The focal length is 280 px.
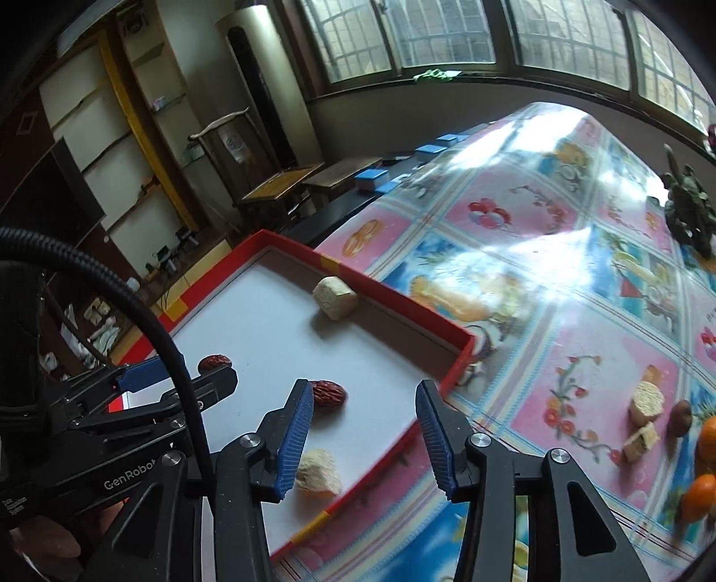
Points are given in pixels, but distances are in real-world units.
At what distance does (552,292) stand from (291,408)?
214mm

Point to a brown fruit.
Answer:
(680, 417)

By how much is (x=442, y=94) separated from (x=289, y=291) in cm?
135.0

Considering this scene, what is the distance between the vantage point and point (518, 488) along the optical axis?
0.060 m

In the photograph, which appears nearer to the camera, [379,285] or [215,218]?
[379,285]

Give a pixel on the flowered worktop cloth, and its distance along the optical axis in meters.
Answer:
(515,251), 0.225 meters

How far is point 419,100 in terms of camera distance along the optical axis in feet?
3.467

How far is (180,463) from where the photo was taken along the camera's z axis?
6.1cm

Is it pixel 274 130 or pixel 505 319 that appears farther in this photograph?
pixel 274 130

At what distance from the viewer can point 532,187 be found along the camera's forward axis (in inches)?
9.76

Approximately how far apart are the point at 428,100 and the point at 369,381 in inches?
57.22

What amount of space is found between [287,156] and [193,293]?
1644 millimetres

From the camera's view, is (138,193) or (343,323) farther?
(138,193)

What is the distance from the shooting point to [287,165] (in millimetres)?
1572

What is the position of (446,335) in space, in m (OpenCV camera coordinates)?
(0.054, 0.010, 0.167)

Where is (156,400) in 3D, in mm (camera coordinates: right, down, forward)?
(-197, 80, 205)

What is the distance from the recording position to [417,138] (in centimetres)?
125.2

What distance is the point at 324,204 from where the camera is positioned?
1.387 m

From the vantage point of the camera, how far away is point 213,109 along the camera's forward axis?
3.956ft
